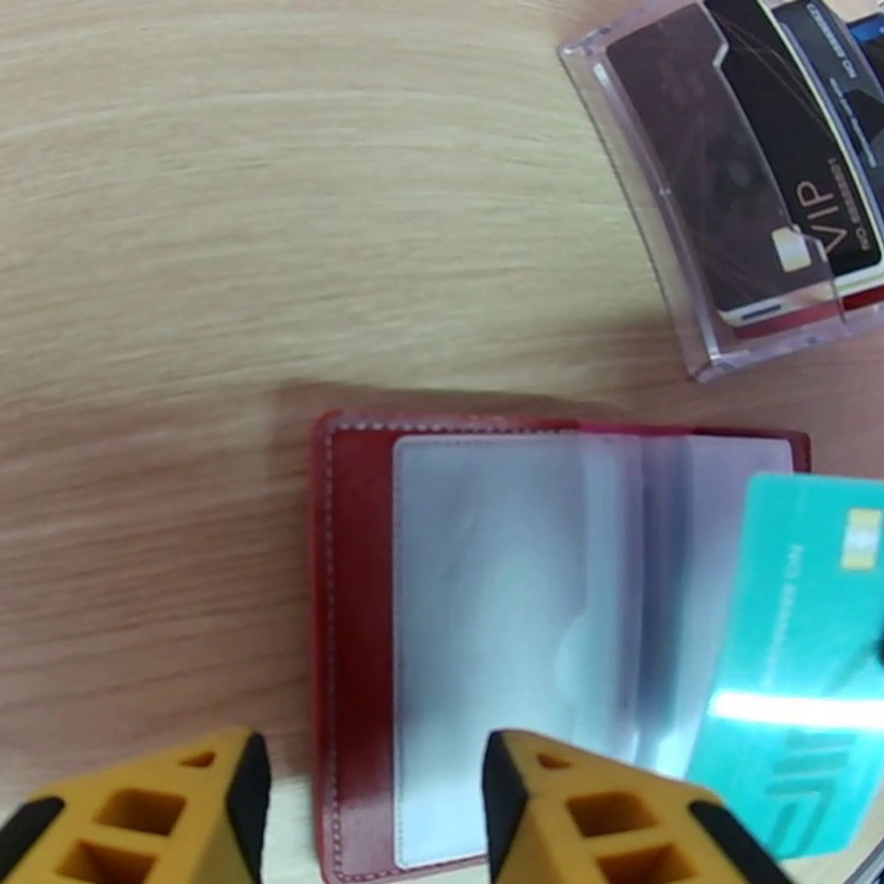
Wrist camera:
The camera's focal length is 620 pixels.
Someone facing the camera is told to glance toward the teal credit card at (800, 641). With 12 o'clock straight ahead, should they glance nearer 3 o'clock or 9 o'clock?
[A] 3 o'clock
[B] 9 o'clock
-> B
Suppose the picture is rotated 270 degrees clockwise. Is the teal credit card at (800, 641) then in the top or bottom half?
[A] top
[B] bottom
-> A
